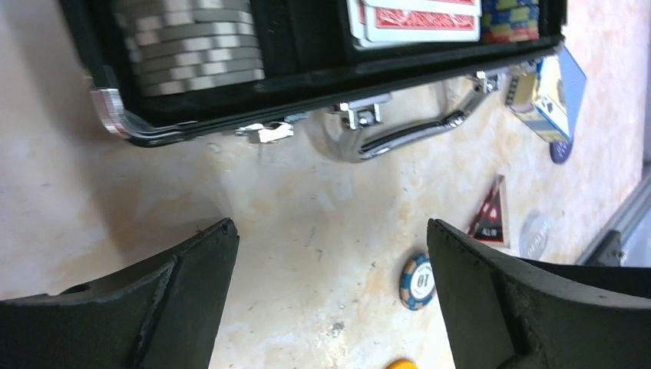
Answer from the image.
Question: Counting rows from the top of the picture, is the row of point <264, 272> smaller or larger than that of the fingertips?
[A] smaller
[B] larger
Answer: [B]

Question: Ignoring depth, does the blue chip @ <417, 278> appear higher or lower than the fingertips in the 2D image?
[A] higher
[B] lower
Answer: [B]

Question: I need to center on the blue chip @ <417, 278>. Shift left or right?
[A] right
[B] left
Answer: [A]

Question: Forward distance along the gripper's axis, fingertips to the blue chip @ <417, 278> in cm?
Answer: 1.6 cm.

